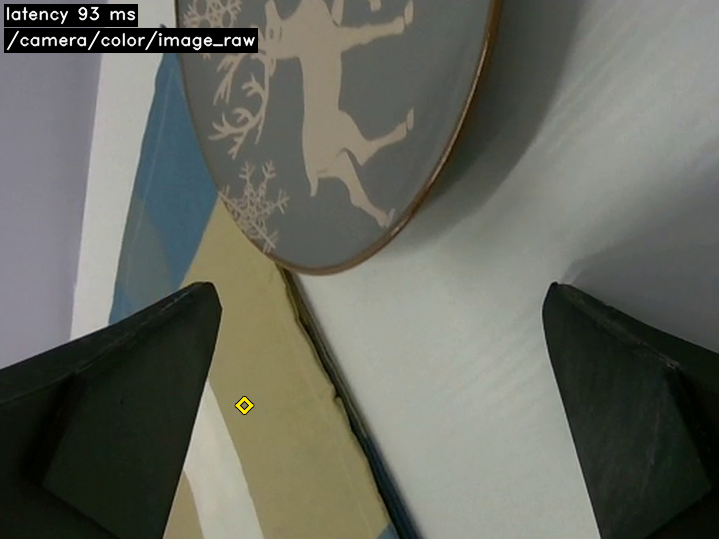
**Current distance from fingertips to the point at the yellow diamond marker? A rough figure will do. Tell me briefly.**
The point at the yellow diamond marker is 21 cm away.

